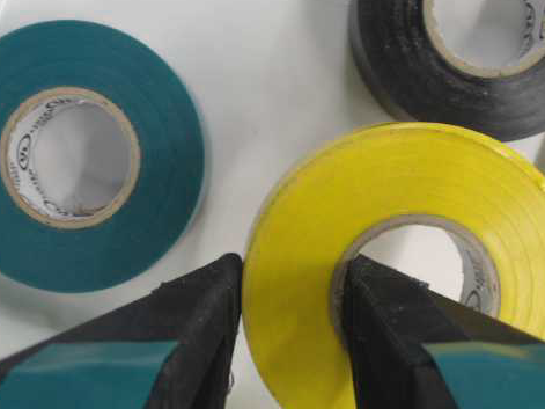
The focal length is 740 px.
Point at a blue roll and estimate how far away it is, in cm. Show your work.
Location: (43, 66)
Edge pixels: (70, 21), (70, 291)
Apparent size = 291 - 21 = 270 px
True size ≈ 7.1 cm
Depth = focal length × true size / apparent size = 740 × 7.1 / 270 = 19.5 cm
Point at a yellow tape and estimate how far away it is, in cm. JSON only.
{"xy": [449, 173], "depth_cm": 13.3}
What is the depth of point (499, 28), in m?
0.206
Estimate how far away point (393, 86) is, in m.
0.190
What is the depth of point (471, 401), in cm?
8.8
